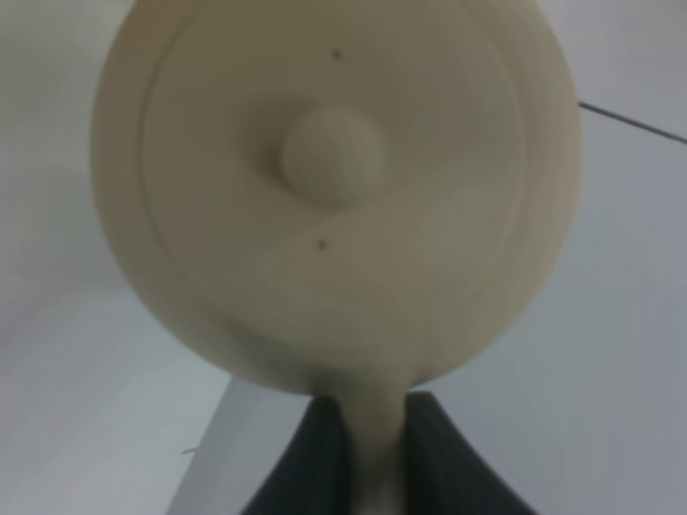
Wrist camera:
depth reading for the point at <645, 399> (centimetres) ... 27
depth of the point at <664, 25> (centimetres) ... 29
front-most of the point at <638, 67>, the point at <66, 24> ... point at <66, 24>
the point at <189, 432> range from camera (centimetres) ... 31
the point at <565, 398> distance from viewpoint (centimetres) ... 28
